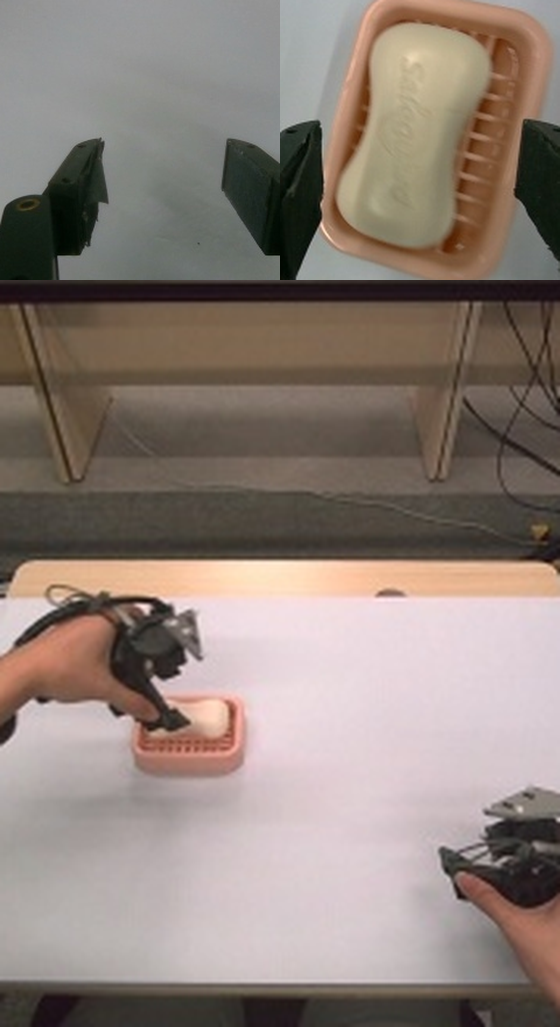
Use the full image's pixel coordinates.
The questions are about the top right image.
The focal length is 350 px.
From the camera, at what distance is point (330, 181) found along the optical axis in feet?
0.540

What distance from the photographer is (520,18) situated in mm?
156

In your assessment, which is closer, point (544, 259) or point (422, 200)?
point (422, 200)

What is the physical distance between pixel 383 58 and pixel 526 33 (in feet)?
0.213

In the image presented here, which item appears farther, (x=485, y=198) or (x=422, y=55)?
(x=485, y=198)

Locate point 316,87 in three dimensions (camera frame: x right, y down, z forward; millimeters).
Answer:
(-58, -29, 189)

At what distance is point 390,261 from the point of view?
0.517ft

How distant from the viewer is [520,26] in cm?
15.6

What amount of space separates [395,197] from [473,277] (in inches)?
2.00

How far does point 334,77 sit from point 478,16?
0.273 ft

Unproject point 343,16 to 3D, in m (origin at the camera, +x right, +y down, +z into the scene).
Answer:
(-0.042, -0.068, 0.186)

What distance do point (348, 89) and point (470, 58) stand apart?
0.059 meters

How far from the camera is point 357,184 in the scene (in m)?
0.146

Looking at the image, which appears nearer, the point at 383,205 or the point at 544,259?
the point at 383,205

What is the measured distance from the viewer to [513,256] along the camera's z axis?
0.602 ft

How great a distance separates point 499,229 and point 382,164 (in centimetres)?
6.0

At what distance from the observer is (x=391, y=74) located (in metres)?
0.144

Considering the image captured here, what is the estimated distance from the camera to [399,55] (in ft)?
0.471

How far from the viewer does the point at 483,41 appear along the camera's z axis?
16.6 cm

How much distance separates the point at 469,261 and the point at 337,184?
6.9 cm

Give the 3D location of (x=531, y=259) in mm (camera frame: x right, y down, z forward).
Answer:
(55, 60, 183)
